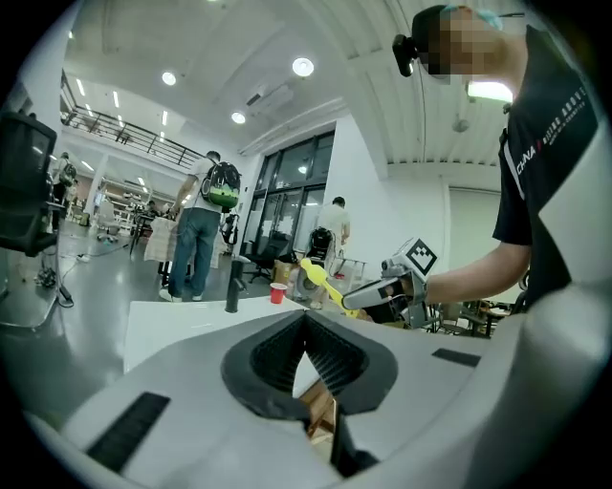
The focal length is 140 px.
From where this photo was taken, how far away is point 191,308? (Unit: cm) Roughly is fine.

36 centimetres or so.

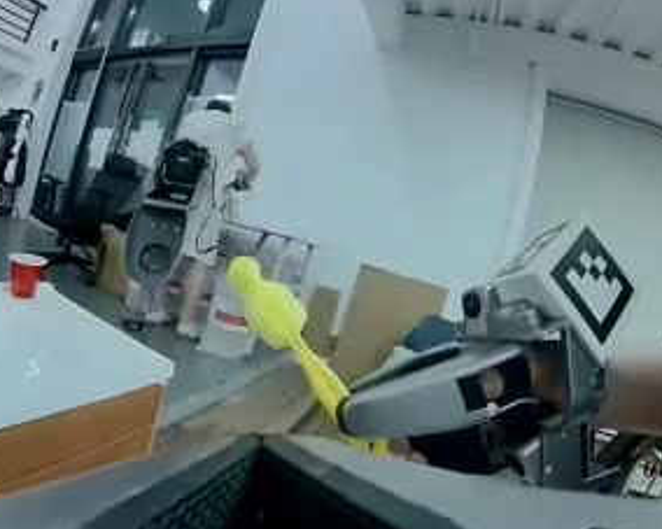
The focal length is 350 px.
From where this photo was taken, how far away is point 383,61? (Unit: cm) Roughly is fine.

257 centimetres or so.

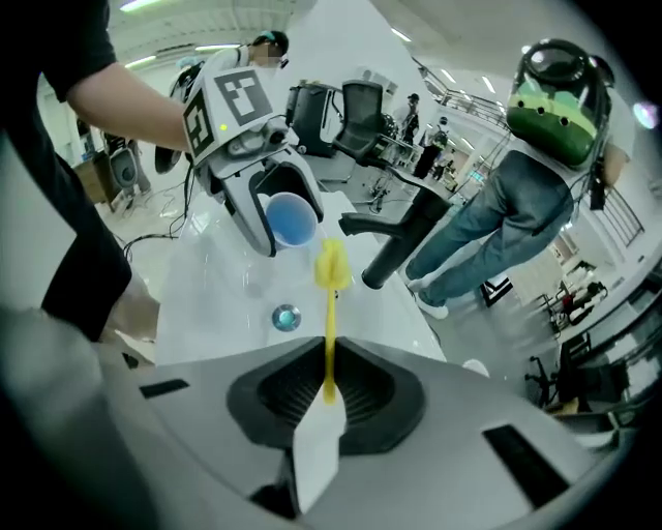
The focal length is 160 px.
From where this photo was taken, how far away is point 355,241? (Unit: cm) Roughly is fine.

34 centimetres or so.

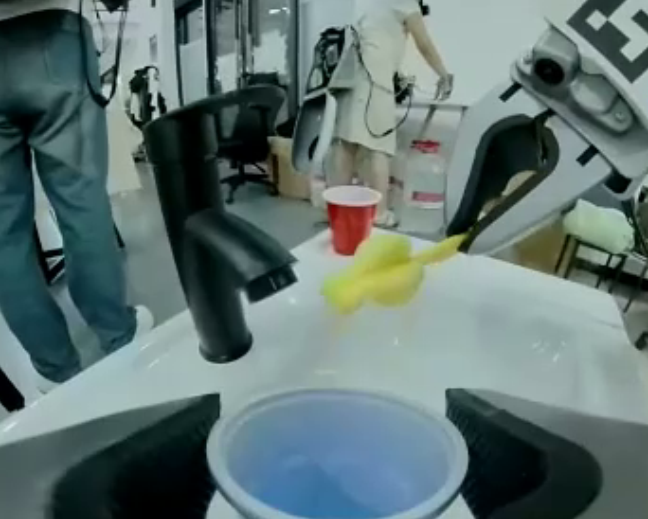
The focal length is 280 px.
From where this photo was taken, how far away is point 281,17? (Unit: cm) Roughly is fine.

277 centimetres or so.

